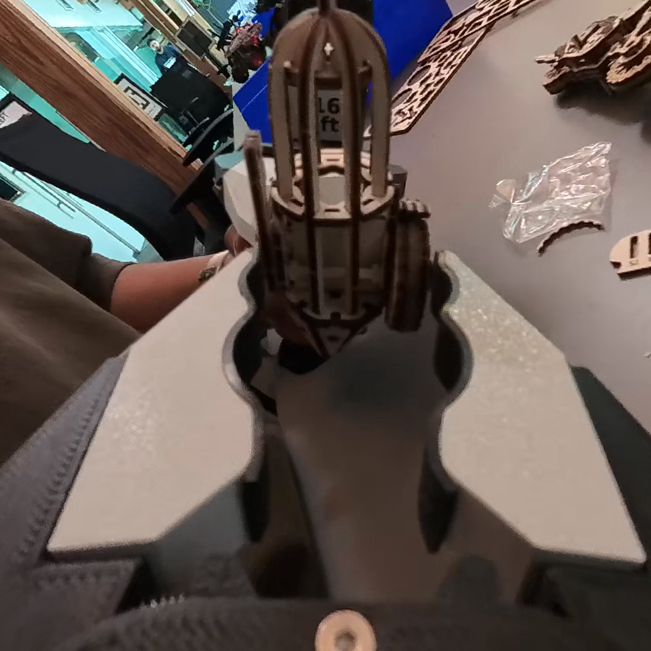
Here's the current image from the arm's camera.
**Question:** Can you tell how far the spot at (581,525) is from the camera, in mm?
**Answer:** 65 millimeters

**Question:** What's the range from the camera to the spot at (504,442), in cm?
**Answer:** 8 centimeters

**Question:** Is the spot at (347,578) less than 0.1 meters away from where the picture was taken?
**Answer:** nope

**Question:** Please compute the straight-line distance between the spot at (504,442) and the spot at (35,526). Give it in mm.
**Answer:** 65 millimeters

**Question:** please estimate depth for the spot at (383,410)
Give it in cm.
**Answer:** 27 centimeters

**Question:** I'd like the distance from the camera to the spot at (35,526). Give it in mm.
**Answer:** 68 millimeters

